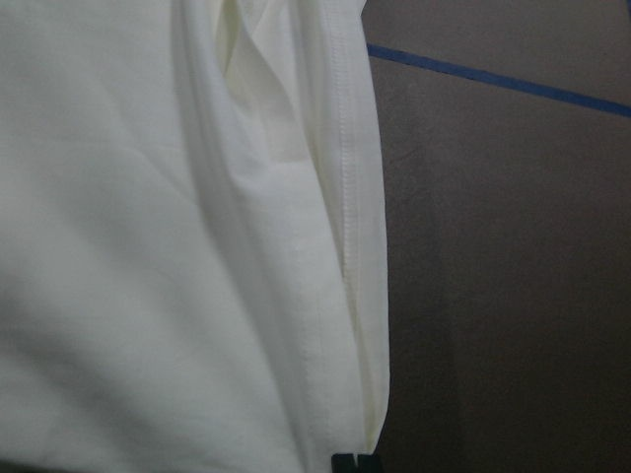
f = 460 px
[request] I'd like the distance from the camera to the spot at pixel column 275, row 331. Don't use digits.
[reply] two hundred nine millimetres
[request] What's the distance to the spot at pixel column 192, row 266 from the camera position? Don't use digits.
[reply] two hundred seventeen millimetres
[request] Am I right that the spot at pixel column 567, row 263 is closer to the camera than the spot at pixel column 125, row 375, or not?
[reply] no
[request] Guess how far the spot at pixel column 355, row 263 is from the lens. Don't use digits.
[reply] two hundred twenty-nine millimetres
[request] Depth of the spot at pixel column 407, row 84 from the viewer? Don't use digits.
[reply] two hundred ninety-four millimetres
[request] Depth of the spot at pixel column 146, row 119 from the viewer? Don't use digits.
[reply] two hundred forty-six millimetres
